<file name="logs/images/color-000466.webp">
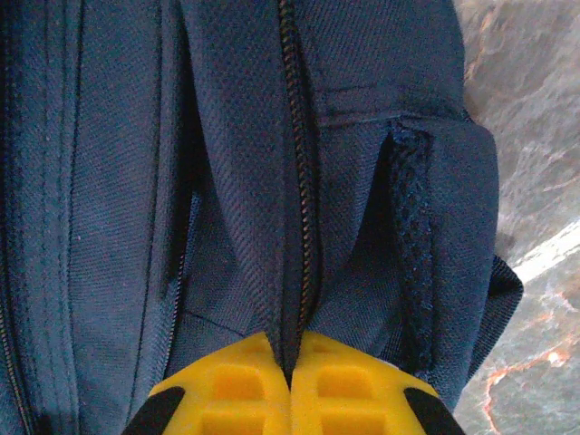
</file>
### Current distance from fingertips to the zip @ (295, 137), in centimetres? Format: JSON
{"result_cm": 5.4}

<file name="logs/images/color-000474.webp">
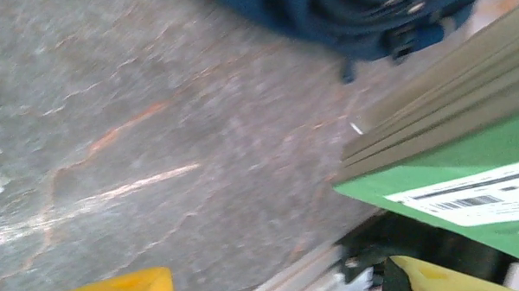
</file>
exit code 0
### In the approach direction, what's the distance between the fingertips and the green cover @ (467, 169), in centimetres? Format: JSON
{"result_cm": 1.1}

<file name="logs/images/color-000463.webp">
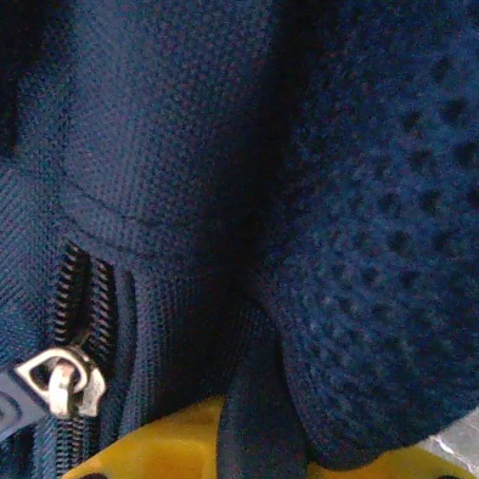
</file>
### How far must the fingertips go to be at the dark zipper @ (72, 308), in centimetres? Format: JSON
{"result_cm": 4.4}

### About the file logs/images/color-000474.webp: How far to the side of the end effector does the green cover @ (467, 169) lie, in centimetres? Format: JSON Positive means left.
{"left_cm": -5.1}

